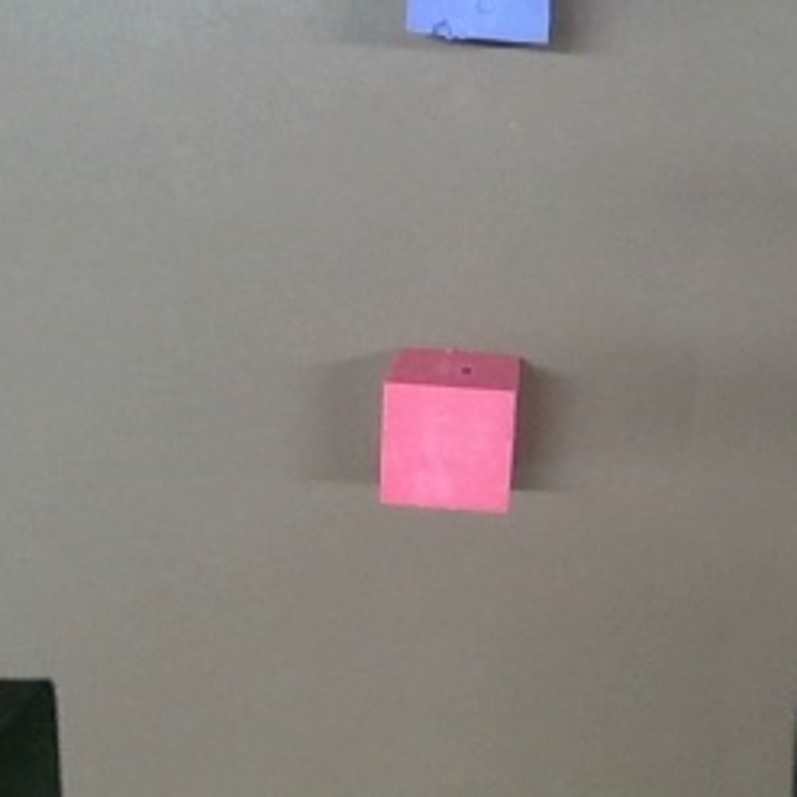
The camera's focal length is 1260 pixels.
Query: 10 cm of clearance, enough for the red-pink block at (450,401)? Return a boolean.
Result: True
